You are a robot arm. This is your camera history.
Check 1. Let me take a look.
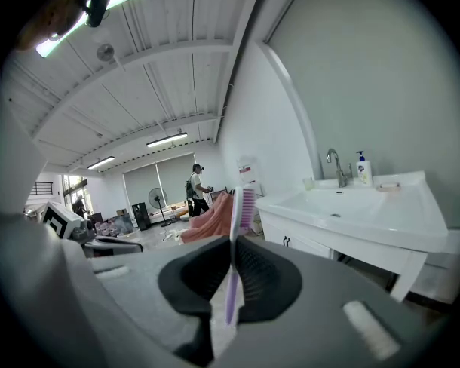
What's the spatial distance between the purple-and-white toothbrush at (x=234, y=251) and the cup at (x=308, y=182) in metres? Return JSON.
{"value_m": 0.95}
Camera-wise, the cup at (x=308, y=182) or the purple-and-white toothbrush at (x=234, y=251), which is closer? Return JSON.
{"value": "purple-and-white toothbrush"}
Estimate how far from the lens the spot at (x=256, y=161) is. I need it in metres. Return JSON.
{"value_m": 1.80}
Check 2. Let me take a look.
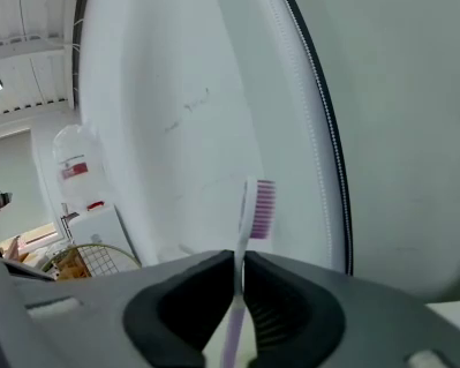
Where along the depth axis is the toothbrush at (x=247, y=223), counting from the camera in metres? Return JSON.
{"value_m": 0.10}
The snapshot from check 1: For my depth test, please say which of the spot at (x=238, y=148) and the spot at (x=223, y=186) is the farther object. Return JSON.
{"value": "spot at (x=223, y=186)"}
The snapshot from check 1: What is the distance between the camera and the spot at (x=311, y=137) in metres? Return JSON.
{"value_m": 0.82}
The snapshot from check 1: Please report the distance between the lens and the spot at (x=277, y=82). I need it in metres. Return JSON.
{"value_m": 0.84}
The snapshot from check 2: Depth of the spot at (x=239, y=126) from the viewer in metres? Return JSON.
{"value_m": 0.13}
